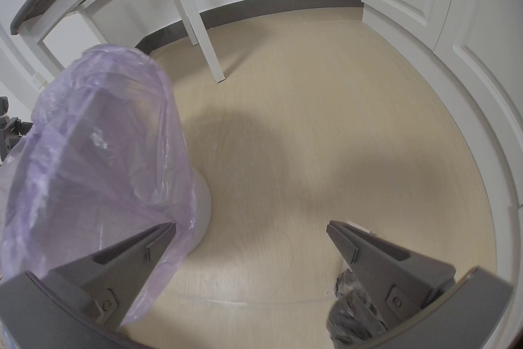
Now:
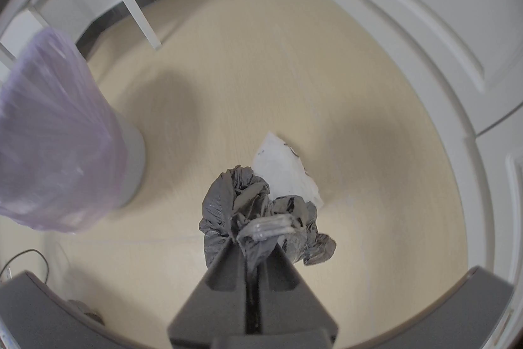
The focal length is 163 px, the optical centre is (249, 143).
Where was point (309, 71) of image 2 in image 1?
[389, 133]
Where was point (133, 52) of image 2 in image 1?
[191, 80]
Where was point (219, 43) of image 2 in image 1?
[291, 87]
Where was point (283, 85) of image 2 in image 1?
[365, 147]
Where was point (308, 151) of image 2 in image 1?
[390, 224]
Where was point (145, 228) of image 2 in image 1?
[203, 287]
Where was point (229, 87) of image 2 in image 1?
[309, 143]
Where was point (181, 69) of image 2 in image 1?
[251, 112]
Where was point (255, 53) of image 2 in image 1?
[333, 105]
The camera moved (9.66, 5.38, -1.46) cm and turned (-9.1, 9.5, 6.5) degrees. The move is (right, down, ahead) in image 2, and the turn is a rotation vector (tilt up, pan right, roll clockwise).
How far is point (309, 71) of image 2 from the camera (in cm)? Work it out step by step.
Match in image 1: (389, 133)
Lens distortion: too large to triangulate
Depth ≈ 30.1 cm
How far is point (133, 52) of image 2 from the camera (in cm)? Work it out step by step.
Match in image 1: (191, 80)
Lens distortion: too large to triangulate
Depth ≈ 42.5 cm
